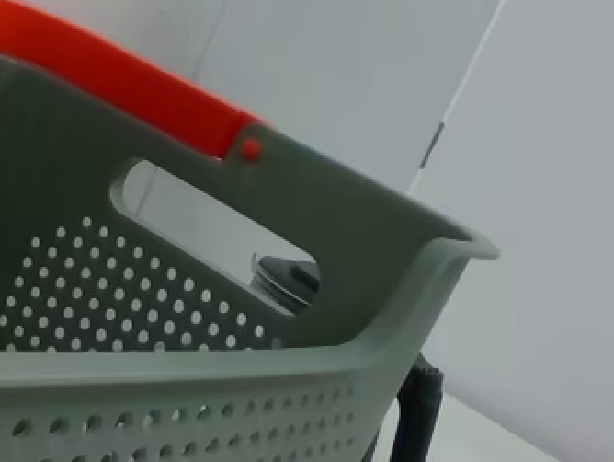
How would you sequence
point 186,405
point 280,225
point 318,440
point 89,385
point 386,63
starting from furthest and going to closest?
point 386,63 → point 280,225 → point 318,440 → point 186,405 → point 89,385

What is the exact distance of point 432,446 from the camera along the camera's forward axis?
32.31 inches

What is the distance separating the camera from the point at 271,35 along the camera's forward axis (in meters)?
0.693

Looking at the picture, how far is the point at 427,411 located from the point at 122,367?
0.343 metres

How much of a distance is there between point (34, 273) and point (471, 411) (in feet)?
1.802

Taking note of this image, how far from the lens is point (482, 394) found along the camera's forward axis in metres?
0.969

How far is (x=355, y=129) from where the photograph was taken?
848 mm

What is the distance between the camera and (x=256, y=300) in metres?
0.450

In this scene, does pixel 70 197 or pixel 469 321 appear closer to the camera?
pixel 70 197

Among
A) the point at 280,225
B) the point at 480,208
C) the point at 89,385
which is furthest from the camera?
the point at 480,208

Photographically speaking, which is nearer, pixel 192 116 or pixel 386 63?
pixel 192 116

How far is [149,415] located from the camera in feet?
0.827

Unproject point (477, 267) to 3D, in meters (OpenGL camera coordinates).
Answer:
(0.144, -0.032, -0.971)

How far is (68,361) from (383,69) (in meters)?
0.648

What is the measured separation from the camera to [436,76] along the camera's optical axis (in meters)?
0.920

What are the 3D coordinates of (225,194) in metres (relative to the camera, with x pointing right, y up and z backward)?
(-0.033, 0.015, -0.458)

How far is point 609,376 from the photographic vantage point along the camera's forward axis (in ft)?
3.034

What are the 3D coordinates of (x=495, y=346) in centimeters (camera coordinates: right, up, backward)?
(15.9, -9.9, -96.4)

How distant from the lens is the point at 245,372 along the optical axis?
261 mm

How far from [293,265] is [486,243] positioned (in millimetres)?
224

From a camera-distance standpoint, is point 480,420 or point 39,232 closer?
point 39,232

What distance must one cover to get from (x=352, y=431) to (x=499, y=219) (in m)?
0.623

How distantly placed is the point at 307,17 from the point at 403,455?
300 mm
